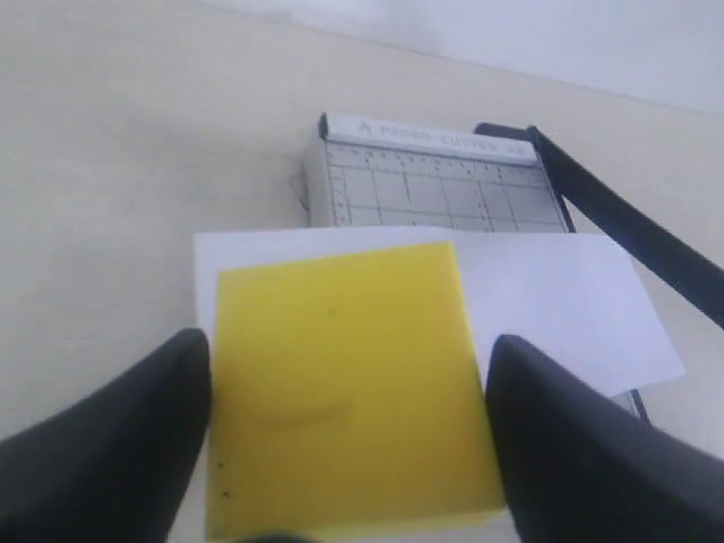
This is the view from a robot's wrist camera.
What's the depth to the spot at (311, 127)? Report lengths in cm. Answer: 39.9 cm
Is it the spot at (707, 287) or the spot at (601, 507) that's closer to the camera? Answer: the spot at (601, 507)
What distance is the spot at (253, 253) from the camera at? Report lengths in cm. Answer: 28.3 cm
What depth does the camera see the spot at (223, 451) at? Report lengths in cm. Answer: 11.1 cm
which one is more distant the spot at (29, 325) or the spot at (306, 372) Answer: the spot at (29, 325)
Length of the straight line joining the spot at (29, 325) and the spot at (253, 253)? Report lengths in cm. Answer: 11.0 cm
How much is the distance from the spot at (707, 287) to the spot at (601, 507)? Report lengths in cm. Answer: 26.6 cm
